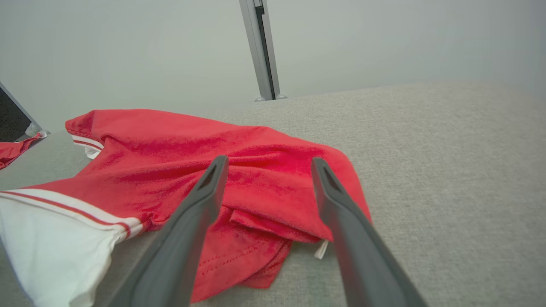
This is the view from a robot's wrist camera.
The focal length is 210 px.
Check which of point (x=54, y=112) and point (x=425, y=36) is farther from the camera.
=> point (x=54, y=112)
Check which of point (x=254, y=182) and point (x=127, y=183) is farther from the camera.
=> point (x=127, y=183)
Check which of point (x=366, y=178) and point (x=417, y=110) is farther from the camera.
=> point (x=417, y=110)
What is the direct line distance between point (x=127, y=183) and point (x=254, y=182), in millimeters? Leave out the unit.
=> 130
